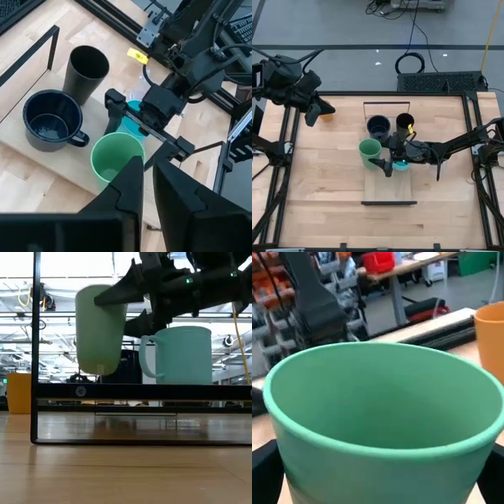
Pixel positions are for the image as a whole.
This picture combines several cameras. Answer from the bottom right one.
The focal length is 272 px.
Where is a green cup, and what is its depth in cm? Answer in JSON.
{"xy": [385, 436], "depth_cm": 15.1}
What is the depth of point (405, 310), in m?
2.470
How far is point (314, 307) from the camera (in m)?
0.430
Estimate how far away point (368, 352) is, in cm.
13.7
